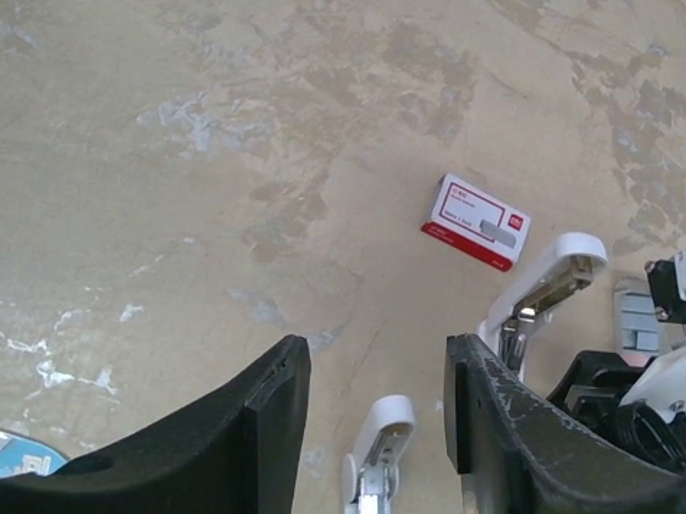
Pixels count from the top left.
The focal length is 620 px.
the point at (x=342, y=236) camera depth ... 39.9cm
measured distance the point at (x=254, y=200) to the point at (x=399, y=347) ... 12.9cm
lens-to-point at (x=254, y=200) distance ... 39.0cm
estimated depth of the point at (x=232, y=303) ... 37.4cm
distance camera to the point at (x=48, y=6) ... 38.6cm
point-to-point distance the point at (x=48, y=6)–the point at (x=232, y=303) ... 20.9cm
